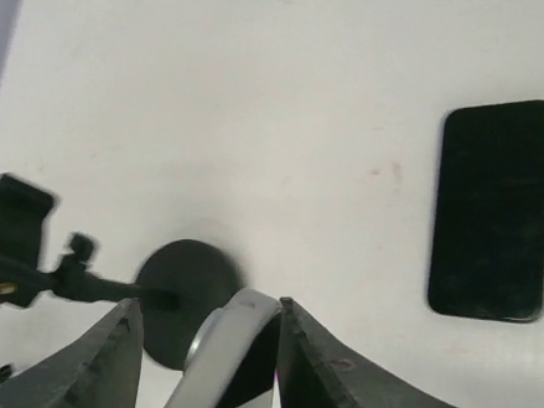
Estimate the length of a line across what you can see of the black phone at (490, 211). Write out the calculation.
Actual size ≈ 14.8 cm
Edges: (484, 317), (497, 104)
Apparent size = √((497 - 484)² + (317 - 104)²) = 213 px
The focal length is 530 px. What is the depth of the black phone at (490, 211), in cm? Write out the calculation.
Depth = focal length · actual size / apparent size = 530 · 14.8 / 213 = 36.8 cm
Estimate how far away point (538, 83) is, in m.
0.36
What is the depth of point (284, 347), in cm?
13.3
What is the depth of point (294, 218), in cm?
44.8
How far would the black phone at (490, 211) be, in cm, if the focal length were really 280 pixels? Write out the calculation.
Depth = focal length · actual size / apparent size = 280 · 14.8 / 213 = 19.5 cm
